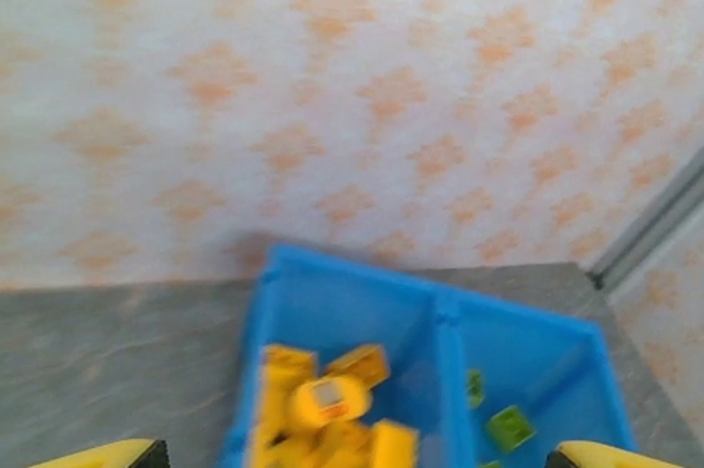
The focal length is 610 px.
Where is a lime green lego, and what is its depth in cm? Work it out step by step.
Position in the image: (508, 427)
Endpoints: (497, 412), (521, 444)
Size in the image = √((521 - 497)² + (444 - 412)²) = 40 px
True size ≈ 3.4 cm
Distance from the camera = focal length × true size / size in the image = 610 × 3.4 / 40 = 51.9 cm
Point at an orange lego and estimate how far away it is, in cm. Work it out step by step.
Position in the image: (365, 362)
Endpoints: (350, 352), (369, 389)
Size in the image = √((369 - 350)² + (389 - 352)²) = 42 px
True size ≈ 3.8 cm
Distance from the camera = focal length × true size / size in the image = 610 × 3.8 / 42 = 55.2 cm
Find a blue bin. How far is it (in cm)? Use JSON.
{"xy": [543, 362], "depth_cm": 56.9}
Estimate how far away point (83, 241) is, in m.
0.502
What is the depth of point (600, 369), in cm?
51.3
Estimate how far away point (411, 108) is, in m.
0.501
